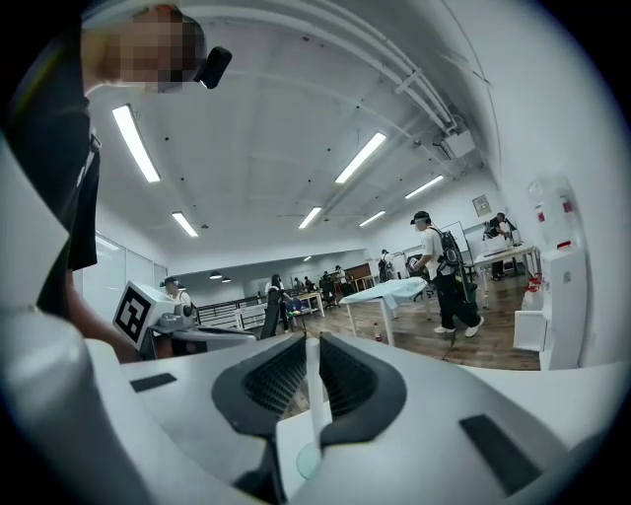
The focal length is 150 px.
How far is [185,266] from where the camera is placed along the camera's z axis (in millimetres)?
3628

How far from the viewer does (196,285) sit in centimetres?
476.8

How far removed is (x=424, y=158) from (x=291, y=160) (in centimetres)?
345.0

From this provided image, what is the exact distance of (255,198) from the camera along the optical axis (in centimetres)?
381.5

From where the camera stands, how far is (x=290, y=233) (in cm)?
522.1

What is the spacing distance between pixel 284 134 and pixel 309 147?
584 mm

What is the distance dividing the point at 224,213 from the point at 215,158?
204.1cm

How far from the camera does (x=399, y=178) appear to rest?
383.0 centimetres

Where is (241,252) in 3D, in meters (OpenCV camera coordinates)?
(-2.370, -0.166, 4.458)

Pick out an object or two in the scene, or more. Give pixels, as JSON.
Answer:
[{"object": "cup", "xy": [308, 461]}, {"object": "thin white straw", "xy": [314, 396]}]

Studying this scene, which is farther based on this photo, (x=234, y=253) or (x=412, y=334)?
(x=234, y=253)

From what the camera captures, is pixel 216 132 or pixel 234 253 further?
pixel 234 253

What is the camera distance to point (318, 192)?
13.753ft

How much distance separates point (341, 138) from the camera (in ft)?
8.10

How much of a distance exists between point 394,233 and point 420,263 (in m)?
4.24

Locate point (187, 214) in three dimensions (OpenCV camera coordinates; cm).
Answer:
(-367.3, -123.1, 343.2)

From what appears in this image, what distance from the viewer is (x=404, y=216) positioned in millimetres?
4924

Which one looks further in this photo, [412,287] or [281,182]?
[281,182]
